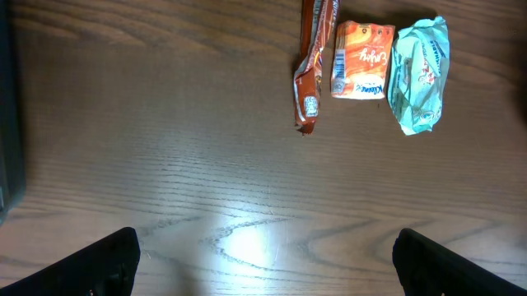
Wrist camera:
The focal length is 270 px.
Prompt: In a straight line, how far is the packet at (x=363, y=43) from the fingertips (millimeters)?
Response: Around 231 millimeters.

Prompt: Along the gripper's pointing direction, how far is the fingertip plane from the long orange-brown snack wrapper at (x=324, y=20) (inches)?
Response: Around 7.8 inches.

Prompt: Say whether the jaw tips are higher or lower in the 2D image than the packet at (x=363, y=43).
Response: Lower.

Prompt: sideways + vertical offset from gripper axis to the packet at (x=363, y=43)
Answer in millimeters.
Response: 95 millimeters to the right, then 50 millimeters up.

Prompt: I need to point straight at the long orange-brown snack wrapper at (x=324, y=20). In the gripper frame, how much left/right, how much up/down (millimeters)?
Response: 54 millimeters to the right, then 70 millimeters up.

